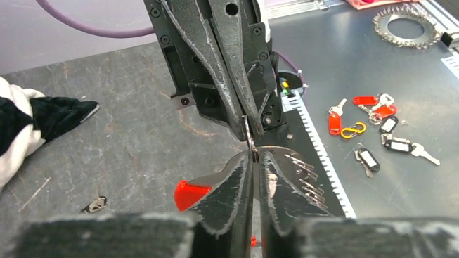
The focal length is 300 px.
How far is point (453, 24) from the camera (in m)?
0.753
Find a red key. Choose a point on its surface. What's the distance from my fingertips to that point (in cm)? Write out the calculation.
Where the fingertips would meet: pixel (255, 157), depth ~ 14.9 cm
Red key: pixel (369, 100), depth ~ 61.2 cm
Ahead = object depth - fingertip depth = 61.2 - 14.9 = 46.3 cm
Right of the fingertips ~ 22.4 cm
Down from the fingertips ~ -5.5 cm
Distance = sqrt(ahead**2 + right**2 + down**2) = sqrt(46.3**2 + 22.4**2 + (-5.5)**2) = 51.7 cm
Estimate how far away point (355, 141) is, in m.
0.559
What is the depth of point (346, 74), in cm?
66.5
